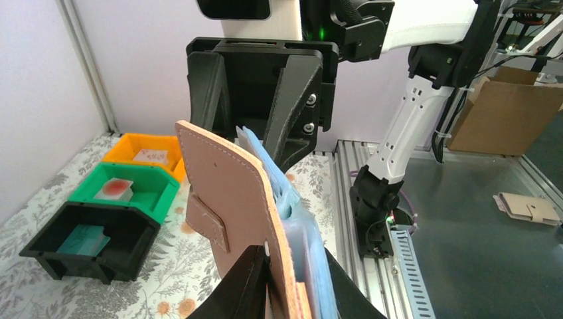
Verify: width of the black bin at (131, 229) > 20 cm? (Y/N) N
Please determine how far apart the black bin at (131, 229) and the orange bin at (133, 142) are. 25.7 cm
